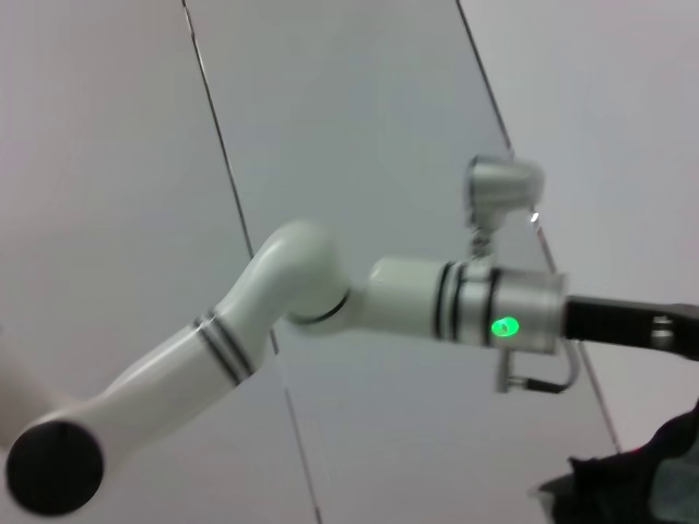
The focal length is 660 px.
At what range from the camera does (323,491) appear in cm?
81.2

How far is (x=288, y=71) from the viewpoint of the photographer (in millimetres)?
931

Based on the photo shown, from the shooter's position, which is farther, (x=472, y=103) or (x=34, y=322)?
(x=472, y=103)

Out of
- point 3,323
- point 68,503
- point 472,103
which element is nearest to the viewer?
point 68,503

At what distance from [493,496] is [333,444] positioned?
0.213m

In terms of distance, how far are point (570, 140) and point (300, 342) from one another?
0.435 m

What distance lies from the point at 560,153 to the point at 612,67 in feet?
0.414

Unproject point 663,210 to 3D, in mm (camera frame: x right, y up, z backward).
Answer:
(348, 61, -757)

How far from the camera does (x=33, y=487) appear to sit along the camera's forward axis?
1.467 feet

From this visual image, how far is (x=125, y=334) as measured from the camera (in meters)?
0.819

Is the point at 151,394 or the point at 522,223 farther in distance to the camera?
the point at 522,223

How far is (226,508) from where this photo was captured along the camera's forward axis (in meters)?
0.790

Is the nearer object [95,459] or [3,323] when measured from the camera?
[95,459]

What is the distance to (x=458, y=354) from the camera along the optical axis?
87.8 centimetres

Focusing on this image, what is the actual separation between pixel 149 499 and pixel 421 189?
0.524 m

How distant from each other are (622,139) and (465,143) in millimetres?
223

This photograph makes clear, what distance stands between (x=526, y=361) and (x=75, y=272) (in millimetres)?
593

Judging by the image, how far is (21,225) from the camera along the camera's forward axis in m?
0.832

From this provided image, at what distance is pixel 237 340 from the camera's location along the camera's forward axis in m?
0.494

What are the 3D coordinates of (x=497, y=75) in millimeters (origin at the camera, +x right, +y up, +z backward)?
(202, 270, -956)

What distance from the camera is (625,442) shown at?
2.860 ft

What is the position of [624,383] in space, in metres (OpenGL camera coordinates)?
(0.341, -0.153, -0.851)

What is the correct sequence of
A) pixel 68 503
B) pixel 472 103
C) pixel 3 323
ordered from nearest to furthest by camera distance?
pixel 68 503, pixel 3 323, pixel 472 103
